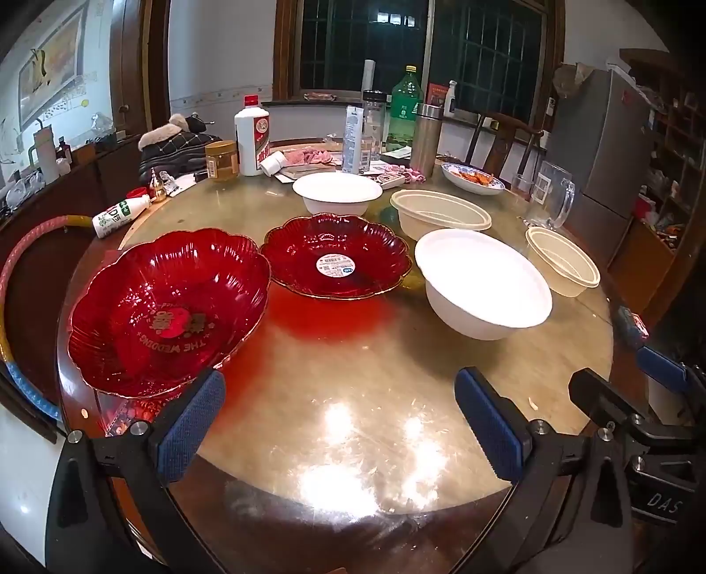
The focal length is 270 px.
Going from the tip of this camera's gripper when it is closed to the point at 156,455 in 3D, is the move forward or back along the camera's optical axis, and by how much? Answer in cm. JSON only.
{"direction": "back", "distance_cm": 7.7}

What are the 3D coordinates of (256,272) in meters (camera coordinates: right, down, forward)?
(-0.073, -0.015, 0.228)

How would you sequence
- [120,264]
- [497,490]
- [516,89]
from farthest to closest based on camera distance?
1. [516,89]
2. [120,264]
3. [497,490]

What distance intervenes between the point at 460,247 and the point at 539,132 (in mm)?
1309

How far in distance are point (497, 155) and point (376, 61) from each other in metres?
0.98

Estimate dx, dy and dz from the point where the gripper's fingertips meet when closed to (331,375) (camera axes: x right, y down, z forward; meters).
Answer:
(-0.008, 0.044, 0.111)

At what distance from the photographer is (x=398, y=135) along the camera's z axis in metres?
0.77

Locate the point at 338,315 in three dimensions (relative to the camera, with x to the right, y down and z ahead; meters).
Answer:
(-0.002, 0.028, 0.296)

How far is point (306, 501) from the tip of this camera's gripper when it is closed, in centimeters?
12.6

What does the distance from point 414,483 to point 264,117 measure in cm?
63.7

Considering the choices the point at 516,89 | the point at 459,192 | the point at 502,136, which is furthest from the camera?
the point at 516,89

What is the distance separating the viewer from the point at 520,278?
0.894ft

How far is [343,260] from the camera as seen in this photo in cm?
31.5

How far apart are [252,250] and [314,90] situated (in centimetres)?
177.2

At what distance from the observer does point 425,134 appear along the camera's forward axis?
0.56 m

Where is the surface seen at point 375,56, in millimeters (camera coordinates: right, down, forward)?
(230, -1515, 1275)

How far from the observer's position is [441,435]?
0.656 feet

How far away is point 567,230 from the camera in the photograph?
561 millimetres

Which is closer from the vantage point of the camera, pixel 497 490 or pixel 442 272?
pixel 497 490

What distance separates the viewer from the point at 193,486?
14.7cm

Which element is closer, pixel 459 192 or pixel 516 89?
pixel 459 192

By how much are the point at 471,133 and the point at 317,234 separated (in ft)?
5.42

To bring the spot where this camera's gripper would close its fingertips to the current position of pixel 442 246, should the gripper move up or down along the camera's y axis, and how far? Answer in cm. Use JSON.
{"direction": "up", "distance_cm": 8.3}

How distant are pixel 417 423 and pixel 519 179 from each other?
0.80 meters

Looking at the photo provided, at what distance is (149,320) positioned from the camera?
21.9 cm

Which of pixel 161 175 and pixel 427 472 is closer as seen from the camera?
pixel 427 472

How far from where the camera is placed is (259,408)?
8.27 inches
